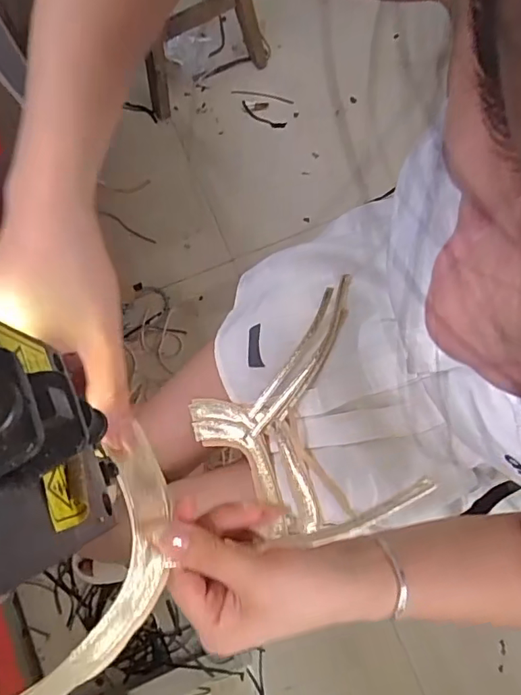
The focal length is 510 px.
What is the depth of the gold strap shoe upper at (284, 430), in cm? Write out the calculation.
Edge pixels: (323, 294), (436, 488)
Real size ≈ 25.2 cm
Size in pixels = sqrt((436 - 323)^2 + (488 - 294)^2) = 225 px
Distance = focal length * real size / size in pixels = 510 * 25.2 / 225 = 57.1 cm
